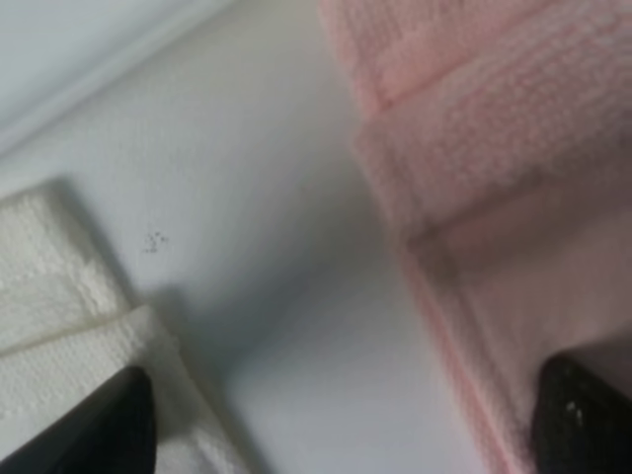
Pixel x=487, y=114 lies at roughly 10 centimeters from the camera.
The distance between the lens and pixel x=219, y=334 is 12 centimeters.
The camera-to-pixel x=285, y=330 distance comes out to 12 centimeters.
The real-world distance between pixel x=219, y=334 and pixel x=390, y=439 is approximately 4 centimeters.
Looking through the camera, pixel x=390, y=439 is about 13 centimeters away.
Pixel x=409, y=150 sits 10 centimeters from the camera.
